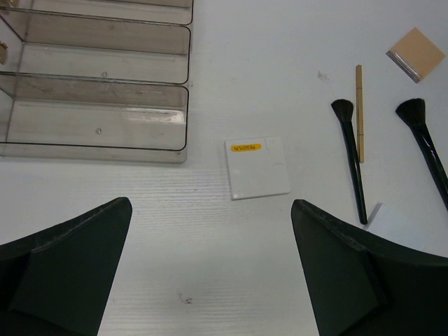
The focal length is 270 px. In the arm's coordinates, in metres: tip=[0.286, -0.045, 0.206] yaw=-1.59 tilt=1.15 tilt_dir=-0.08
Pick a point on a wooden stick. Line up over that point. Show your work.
Wooden stick: pixel (360, 104)
Where the gripper would land: (197, 226)
Offset right in the image ≈ 0.230 m
Offset up in the image ≈ 0.173 m
Image right, in the arm's axes = (cos(yaw), sin(yaw)) = (cos(-1.59), sin(-1.59)) = (-0.019, -1.000)
Image up, in the arm's axes = (-sin(yaw), cos(yaw)) = (1.000, -0.019)
Move = offset right × image right + offset up × image up = 0.230 × (-0.019, -1.000) + 0.173 × (1.000, -0.019) = (0.169, -0.233) m
New position = tip + move = (0.286, -0.045) + (0.169, -0.233) = (0.455, -0.278) m
Distance to move = √(0.169² + (-0.233)²) = 0.288 m
Lined up before the move (within 0.02 m)? 0.288 ≥ 0.02, so no
